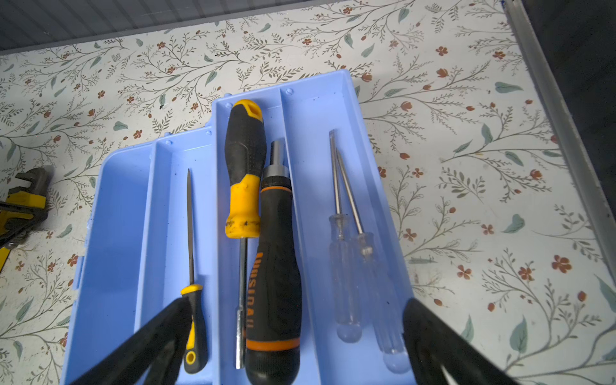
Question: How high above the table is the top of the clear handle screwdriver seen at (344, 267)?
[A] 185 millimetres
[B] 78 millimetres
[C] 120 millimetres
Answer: C

